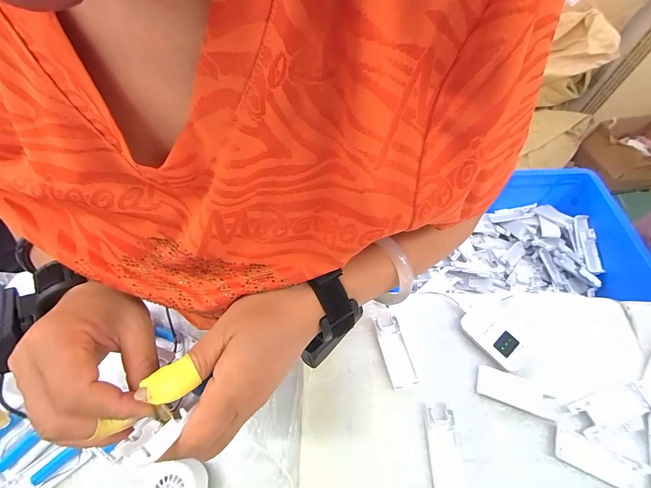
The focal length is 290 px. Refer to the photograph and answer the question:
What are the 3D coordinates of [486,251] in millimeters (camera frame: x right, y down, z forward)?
(380, 17, 693)

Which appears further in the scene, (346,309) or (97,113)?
(346,309)

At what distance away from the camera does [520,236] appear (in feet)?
2.487

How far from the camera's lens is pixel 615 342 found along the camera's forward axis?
0.454 metres

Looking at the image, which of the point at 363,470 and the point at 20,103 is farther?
the point at 363,470

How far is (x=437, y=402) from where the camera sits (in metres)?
0.408

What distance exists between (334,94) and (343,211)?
6.4 cm

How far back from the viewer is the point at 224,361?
0.176 metres

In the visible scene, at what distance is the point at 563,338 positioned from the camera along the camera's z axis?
1.522ft

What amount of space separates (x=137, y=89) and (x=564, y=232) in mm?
912

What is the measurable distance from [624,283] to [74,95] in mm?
940

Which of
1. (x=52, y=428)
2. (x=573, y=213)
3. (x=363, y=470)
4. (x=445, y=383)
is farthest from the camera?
(x=573, y=213)

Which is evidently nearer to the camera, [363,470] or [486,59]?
[486,59]

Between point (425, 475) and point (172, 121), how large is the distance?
0.457 meters

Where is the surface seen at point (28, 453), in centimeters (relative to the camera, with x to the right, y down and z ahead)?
(-37.4, 26.4, 36.9)

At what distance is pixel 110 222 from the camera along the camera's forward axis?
0.642ft

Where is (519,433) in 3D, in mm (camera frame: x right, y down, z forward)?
(264, 258, 398)

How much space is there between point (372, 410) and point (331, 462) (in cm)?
8.1

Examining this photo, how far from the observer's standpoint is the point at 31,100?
0.144 meters

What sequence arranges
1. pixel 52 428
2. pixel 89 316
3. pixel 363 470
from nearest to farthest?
pixel 52 428, pixel 89 316, pixel 363 470

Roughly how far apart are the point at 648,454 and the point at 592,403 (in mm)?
79

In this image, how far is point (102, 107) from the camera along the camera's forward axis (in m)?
0.141

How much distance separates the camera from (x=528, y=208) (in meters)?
0.793
